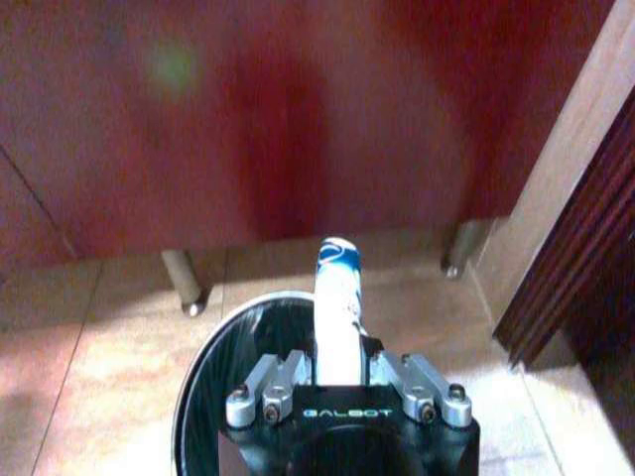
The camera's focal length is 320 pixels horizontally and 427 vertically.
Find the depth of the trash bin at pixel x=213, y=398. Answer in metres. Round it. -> 0.42m or so.
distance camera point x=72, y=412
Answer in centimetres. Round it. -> I'd say 65cm.
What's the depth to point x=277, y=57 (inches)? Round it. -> Roughly 15in from the viewpoint.
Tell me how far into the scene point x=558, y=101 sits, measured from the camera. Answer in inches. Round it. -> About 19in.
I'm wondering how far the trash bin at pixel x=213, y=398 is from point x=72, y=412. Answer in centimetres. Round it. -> Best guess: 44cm.
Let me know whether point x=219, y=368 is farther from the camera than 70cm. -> no
